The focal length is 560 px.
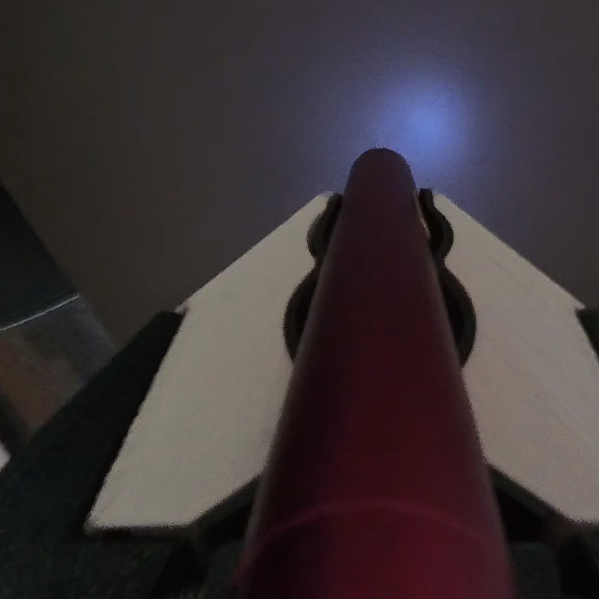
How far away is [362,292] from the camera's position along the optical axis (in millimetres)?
80

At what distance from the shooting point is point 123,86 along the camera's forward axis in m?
0.250

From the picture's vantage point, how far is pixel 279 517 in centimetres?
5.0

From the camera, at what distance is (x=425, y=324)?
2.82 inches

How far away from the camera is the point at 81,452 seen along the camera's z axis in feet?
0.257

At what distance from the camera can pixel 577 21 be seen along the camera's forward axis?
176 mm

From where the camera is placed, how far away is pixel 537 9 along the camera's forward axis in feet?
0.589

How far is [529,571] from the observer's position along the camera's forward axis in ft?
0.177
